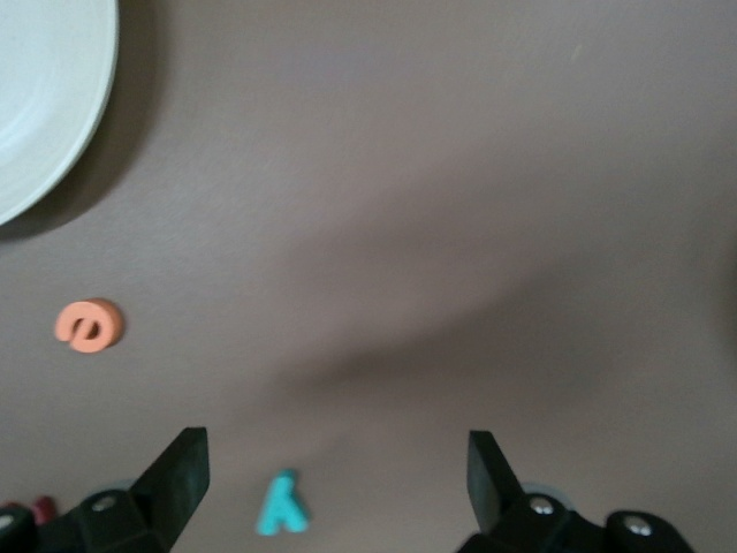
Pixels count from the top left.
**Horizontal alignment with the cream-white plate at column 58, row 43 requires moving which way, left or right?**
left

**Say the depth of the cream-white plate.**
around 7.6 inches

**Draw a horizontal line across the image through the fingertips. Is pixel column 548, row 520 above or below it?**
below

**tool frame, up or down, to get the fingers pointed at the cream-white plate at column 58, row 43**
up

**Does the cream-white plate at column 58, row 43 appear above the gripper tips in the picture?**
yes

